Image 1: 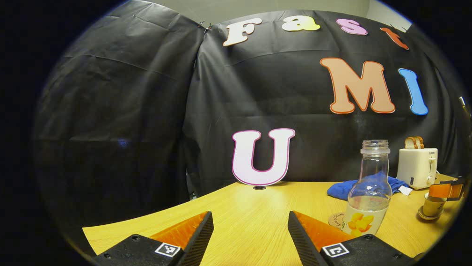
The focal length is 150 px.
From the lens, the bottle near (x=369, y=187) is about 10.5 cm away.
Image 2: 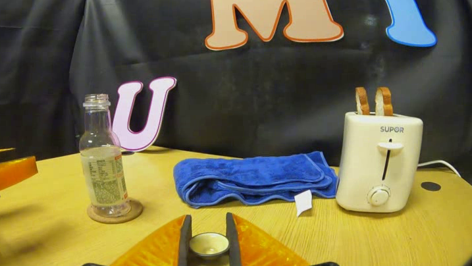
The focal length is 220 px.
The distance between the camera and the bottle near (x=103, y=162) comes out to 25.5 cm.
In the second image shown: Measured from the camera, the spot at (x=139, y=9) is 67.3 cm away.
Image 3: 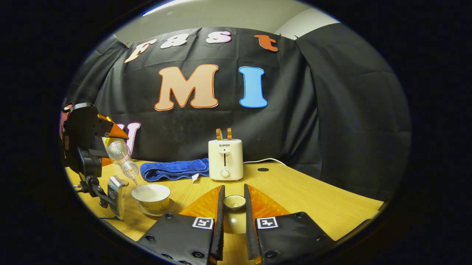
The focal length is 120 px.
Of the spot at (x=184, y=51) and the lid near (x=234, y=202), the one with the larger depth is the spot at (x=184, y=51).
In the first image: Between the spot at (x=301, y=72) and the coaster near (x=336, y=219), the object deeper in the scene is the spot at (x=301, y=72).
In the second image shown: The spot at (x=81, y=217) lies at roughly 25.3 cm from the camera.
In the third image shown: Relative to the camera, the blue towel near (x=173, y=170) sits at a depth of 45.0 cm.
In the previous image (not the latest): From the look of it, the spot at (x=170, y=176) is 50.8 cm from the camera.
